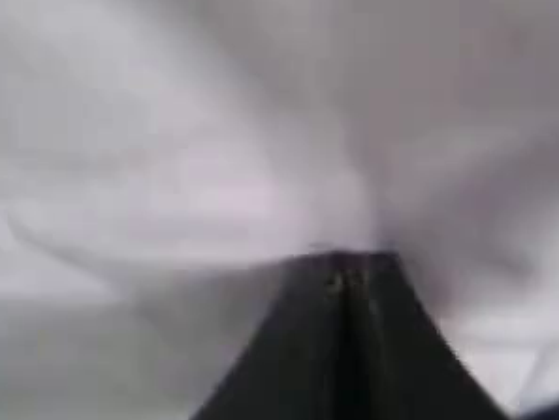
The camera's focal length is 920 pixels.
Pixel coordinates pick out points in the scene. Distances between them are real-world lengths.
straight-line distance the spot at (147, 211) to the spot at (341, 253) = 25 millimeters.
range to the spot at (347, 260) = 114 millimeters.
range to the spot at (360, 306) = 102 millimeters.
the spot at (341, 253) depth value = 116 millimeters.
the spot at (83, 189) camera distance = 108 millimeters.
depth of the spot at (147, 211) = 109 millimeters.
